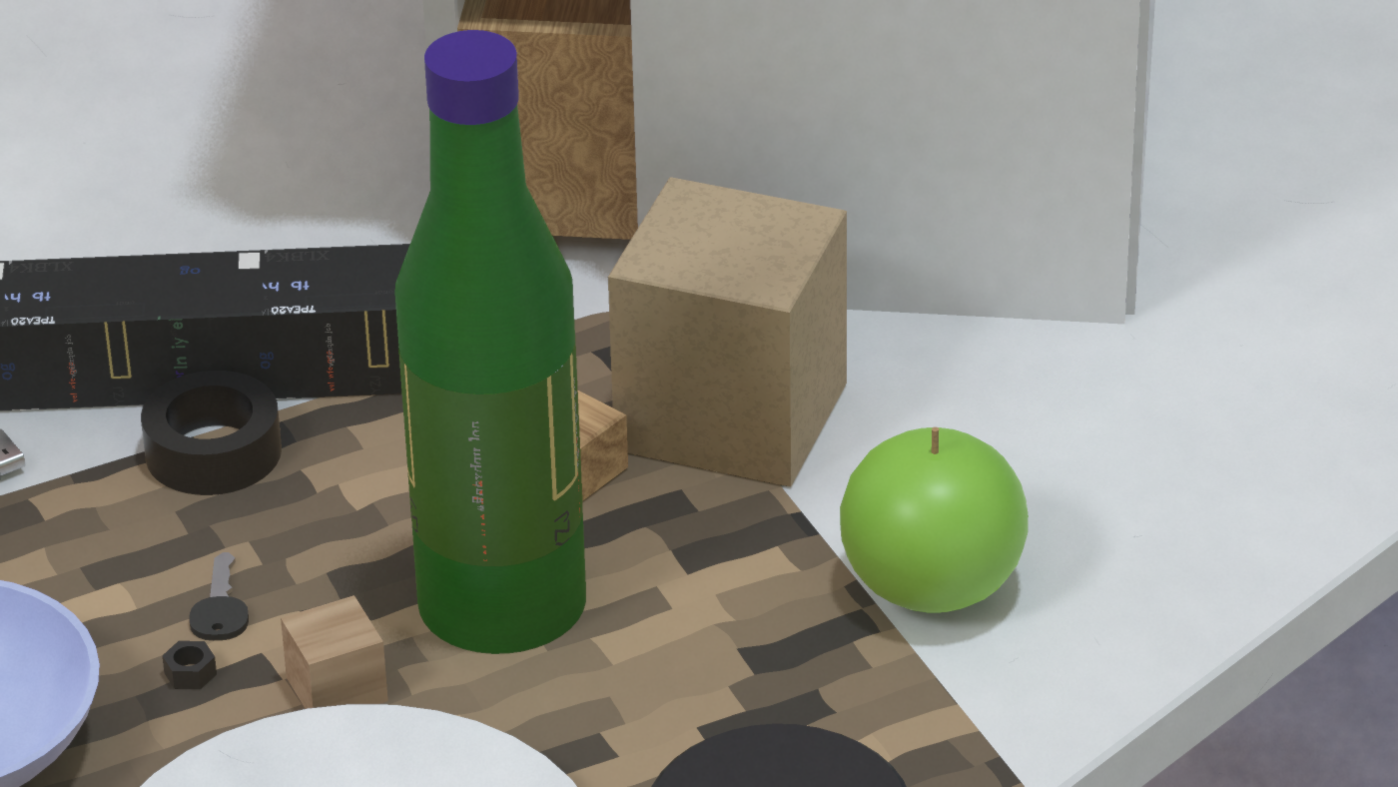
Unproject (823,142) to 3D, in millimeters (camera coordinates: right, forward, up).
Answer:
(46, 1733, 94)

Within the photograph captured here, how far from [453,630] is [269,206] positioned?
282mm

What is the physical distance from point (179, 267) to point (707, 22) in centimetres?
22.0

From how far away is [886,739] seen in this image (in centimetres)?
158.5

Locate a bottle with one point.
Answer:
[488,374]

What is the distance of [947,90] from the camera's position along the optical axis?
1.713 meters

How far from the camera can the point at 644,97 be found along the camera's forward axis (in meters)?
1.730

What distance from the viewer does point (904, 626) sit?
163.2 centimetres

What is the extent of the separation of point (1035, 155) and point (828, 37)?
0.298 ft

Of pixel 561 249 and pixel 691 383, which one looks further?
pixel 561 249

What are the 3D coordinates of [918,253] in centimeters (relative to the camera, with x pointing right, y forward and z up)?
(8.3, 175.9, 5.3)

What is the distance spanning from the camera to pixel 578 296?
1.790 m

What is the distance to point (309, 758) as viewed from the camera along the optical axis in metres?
1.566

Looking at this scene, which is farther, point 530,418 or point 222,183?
point 222,183

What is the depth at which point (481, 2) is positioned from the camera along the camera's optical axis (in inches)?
69.28

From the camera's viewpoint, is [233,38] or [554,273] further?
[233,38]

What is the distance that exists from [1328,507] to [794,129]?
243mm

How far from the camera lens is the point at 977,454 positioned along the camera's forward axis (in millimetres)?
1613
